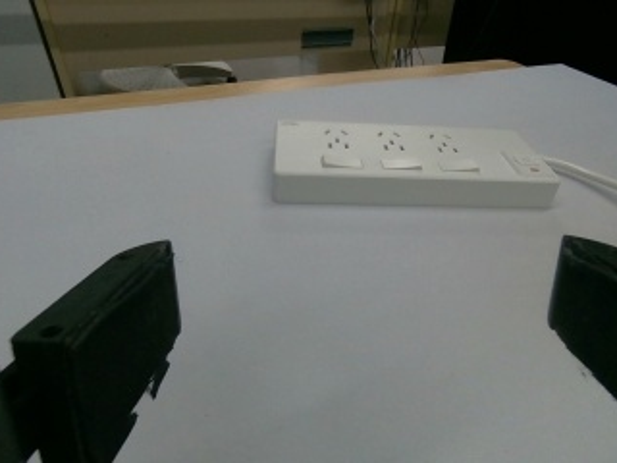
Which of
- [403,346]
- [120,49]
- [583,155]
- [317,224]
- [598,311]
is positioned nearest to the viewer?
[598,311]

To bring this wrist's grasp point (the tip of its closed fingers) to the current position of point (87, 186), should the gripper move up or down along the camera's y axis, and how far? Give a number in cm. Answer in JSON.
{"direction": "up", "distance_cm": 4.1}

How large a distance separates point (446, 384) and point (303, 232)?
13.0 cm

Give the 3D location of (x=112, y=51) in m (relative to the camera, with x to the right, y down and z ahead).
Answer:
(-0.622, -0.574, 1.342)

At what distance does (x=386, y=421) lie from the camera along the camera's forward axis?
18.1cm

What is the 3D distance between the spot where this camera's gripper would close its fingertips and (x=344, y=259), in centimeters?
14.8

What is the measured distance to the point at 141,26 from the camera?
4.373 ft

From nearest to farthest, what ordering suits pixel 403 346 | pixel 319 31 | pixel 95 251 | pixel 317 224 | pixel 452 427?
pixel 452 427 < pixel 403 346 < pixel 95 251 < pixel 317 224 < pixel 319 31

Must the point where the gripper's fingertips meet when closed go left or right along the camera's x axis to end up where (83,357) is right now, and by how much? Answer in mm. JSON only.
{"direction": "left", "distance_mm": 46}

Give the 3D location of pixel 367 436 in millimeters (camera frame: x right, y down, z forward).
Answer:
(25, 87, 175)

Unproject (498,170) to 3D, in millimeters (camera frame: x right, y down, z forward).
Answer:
(142, -45, 309)

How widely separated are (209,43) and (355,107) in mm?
1181

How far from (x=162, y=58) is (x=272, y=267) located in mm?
1389

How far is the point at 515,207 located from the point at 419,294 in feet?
0.434

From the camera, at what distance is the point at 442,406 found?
0.613 ft

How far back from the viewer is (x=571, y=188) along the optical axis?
1.125ft

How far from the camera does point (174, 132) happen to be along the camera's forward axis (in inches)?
15.06

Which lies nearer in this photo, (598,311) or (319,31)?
(598,311)

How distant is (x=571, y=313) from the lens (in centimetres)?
8.4

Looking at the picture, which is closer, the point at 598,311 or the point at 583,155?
the point at 598,311

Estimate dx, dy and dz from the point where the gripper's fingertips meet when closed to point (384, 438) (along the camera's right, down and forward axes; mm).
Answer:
(19, 80, 61)

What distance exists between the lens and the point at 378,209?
11.99 inches

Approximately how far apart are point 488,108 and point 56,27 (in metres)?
1.310

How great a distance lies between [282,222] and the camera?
28.7 cm

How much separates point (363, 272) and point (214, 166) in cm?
15.8

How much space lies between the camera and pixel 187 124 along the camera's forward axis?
396mm

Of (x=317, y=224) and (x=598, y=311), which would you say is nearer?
(x=598, y=311)
